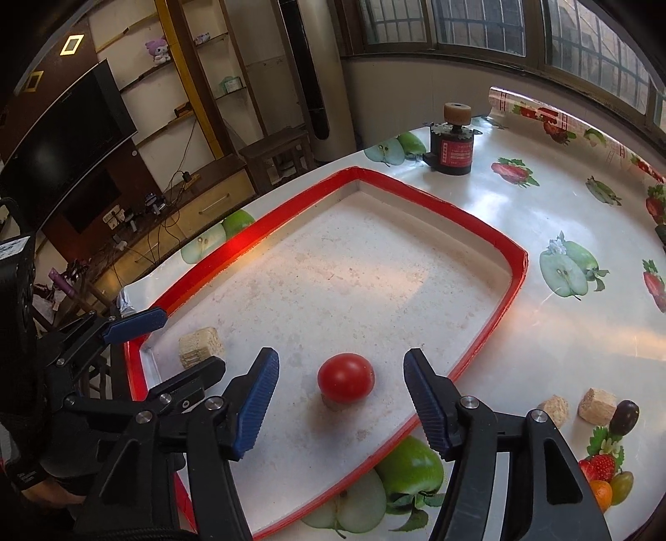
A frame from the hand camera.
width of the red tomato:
3.2 centimetres
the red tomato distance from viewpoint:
13.2 centimetres
